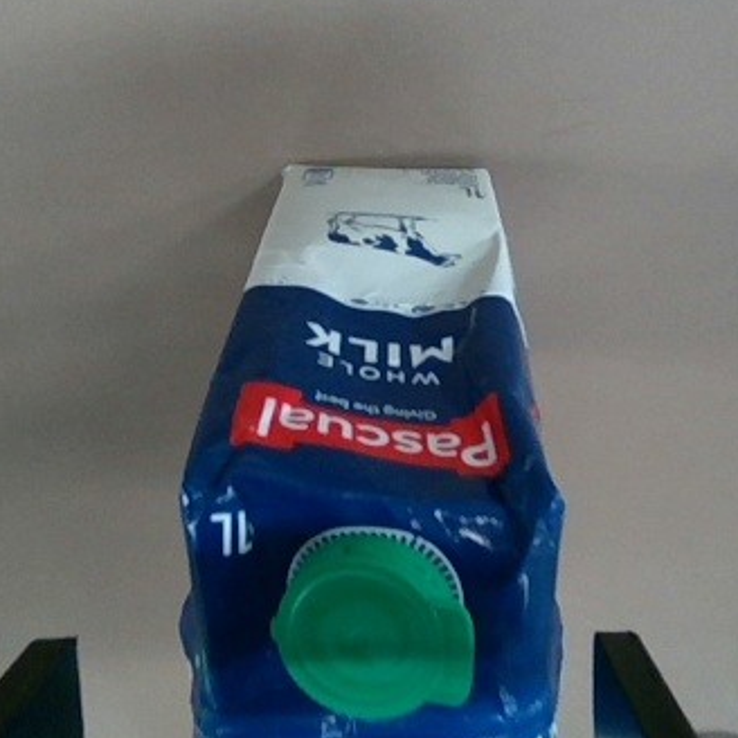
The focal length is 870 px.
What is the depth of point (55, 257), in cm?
33.5
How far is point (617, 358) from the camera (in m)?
0.36
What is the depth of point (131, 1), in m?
0.30
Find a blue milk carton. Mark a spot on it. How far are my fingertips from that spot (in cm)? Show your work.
Where the fingertips would meet: pixel (337, 649), depth ≈ 16.4 cm
Blue milk carton: pixel (376, 507), depth ≈ 15.7 cm
Ahead = object depth - fingertip depth = 15.7 - 16.4 = -0.7 cm
Right of the fingertips ≈ 0.8 cm
Down from the fingertips ≈ -2.8 cm
Distance = √(ahead² + right² + down²) = √((-0.7)² + 0.8² + (-2.8)²) = 3.0 cm
